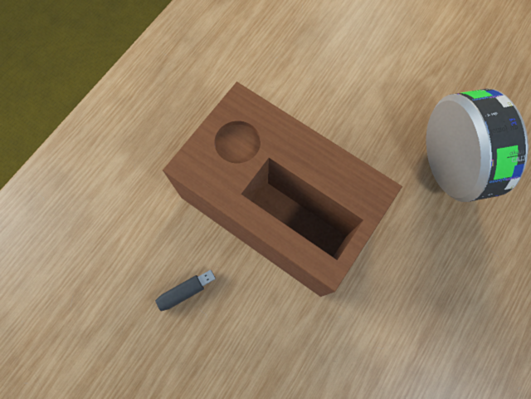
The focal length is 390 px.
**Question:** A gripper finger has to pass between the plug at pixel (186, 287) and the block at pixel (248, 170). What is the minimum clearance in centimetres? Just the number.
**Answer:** 3.4

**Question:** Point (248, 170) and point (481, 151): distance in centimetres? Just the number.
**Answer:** 16.2

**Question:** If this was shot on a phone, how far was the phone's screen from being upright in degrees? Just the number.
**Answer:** 73

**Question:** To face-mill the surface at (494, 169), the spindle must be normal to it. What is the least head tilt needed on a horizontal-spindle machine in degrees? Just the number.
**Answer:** 44

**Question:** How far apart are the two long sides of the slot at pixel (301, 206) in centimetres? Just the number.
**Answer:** 3.4

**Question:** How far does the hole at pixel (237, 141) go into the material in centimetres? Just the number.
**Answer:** 0.6

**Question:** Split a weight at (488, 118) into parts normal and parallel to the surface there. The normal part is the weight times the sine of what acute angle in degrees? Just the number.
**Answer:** 86

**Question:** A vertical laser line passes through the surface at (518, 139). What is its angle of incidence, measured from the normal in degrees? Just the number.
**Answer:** 19

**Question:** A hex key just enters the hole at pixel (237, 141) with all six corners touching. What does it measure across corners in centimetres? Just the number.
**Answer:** 3.3

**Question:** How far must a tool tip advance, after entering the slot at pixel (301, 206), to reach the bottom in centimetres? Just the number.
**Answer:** 5.7

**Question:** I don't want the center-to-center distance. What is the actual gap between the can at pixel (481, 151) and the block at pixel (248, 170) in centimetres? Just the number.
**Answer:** 5.6

